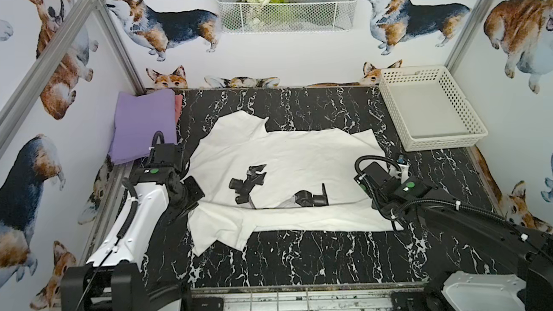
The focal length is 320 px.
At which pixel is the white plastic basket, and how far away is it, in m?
(429, 110), 1.125 m
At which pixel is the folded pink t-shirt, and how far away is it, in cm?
(178, 98), 118.3 cm
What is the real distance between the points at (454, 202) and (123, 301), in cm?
52.0
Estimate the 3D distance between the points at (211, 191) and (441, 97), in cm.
90.7
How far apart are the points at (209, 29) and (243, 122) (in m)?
0.34
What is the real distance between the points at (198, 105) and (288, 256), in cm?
63.2
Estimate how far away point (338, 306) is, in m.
0.77
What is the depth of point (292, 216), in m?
0.87
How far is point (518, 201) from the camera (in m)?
0.90
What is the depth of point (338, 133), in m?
1.10
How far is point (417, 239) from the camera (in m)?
0.87
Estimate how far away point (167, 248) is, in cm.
85.9
